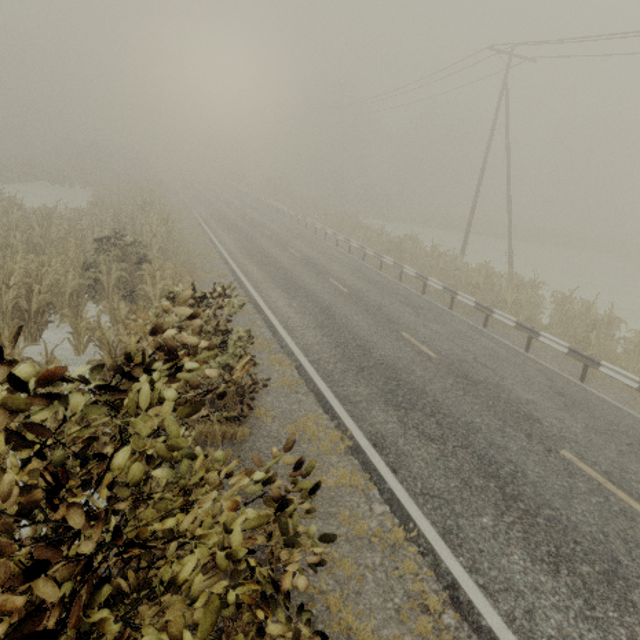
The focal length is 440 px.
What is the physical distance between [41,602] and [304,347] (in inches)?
367

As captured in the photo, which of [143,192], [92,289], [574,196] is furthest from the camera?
[574,196]

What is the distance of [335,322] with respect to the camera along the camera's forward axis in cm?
1353

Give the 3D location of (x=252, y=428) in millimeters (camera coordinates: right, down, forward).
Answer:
(-1216, 1962, 8305)

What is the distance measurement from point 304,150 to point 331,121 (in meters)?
7.91

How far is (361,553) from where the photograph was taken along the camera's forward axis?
600cm

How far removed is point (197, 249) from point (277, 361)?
12.5 metres

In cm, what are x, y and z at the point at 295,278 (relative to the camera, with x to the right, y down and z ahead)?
(-97, -172, 1781)

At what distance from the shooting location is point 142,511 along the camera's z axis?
317 cm

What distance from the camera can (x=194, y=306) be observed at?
7.62 meters

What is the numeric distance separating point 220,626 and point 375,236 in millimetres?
22497

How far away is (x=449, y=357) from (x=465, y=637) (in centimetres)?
765

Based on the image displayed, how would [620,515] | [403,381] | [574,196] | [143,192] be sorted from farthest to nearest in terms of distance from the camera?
1. [574,196]
2. [143,192]
3. [403,381]
4. [620,515]

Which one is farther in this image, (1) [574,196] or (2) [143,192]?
(1) [574,196]

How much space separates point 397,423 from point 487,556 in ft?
9.94

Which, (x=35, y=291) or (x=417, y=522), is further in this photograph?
(x=35, y=291)

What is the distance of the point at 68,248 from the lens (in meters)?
13.2

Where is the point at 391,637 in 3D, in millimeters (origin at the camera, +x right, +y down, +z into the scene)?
(784, 3401, 4985)

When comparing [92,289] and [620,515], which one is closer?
[620,515]

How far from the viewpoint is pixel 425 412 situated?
30.0ft
